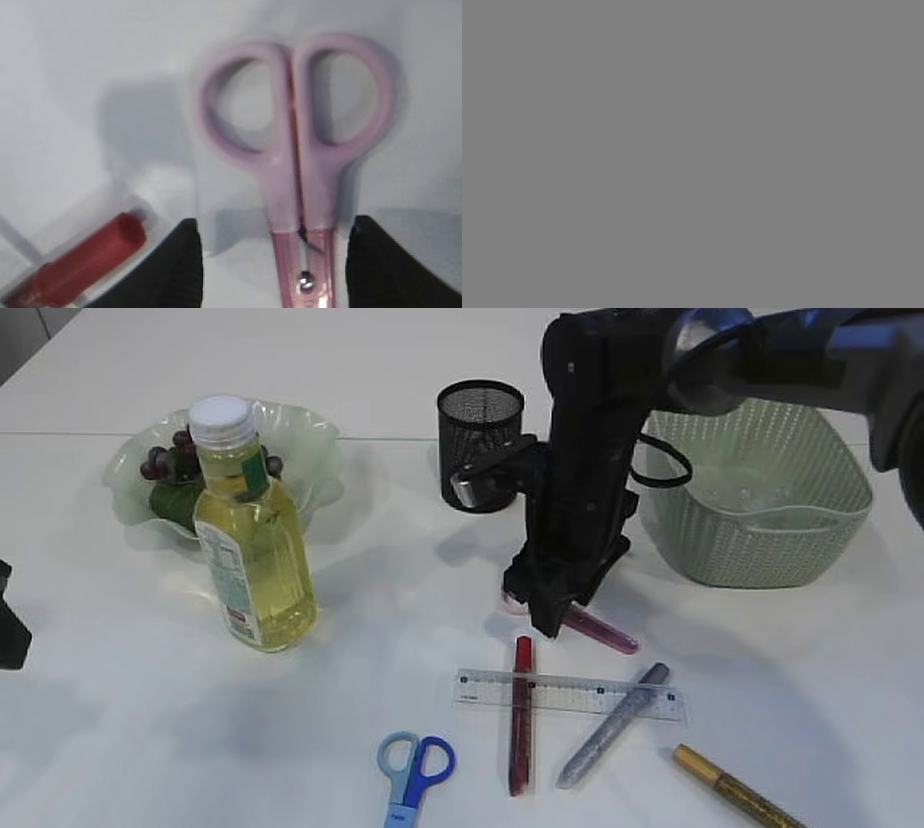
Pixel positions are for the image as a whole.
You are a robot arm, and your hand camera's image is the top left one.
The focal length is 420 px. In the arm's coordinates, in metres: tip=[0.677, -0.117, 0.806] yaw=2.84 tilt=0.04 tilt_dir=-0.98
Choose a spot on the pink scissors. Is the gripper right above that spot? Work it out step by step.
Pink scissors: pixel (297, 174)
Going straight down, the gripper lands at: (272, 224)
Offset right in the picture ~ 0.007 m
Offset up in the picture ~ 0.015 m
Picture right, in the arm's axes = (cos(yaw), sin(yaw)) = (cos(2.84), sin(2.84)) = (-0.955, 0.297)
Picture up, in the arm's axes = (-sin(yaw), cos(yaw)) = (-0.297, -0.955)
Move = offset right * picture right + offset up * picture up = 0.007 * (-0.955, 0.297) + 0.015 * (-0.297, -0.955) = (-0.011, -0.012) m
Goal = tip + move = (0.677, -0.117) + (-0.011, -0.012) = (0.666, -0.129) m
Distance to move = sqrt((-0.011)**2 + (-0.012)**2) = 0.016 m
Lined up (within 0.02 m)? 0.016 < 0.02, so yes
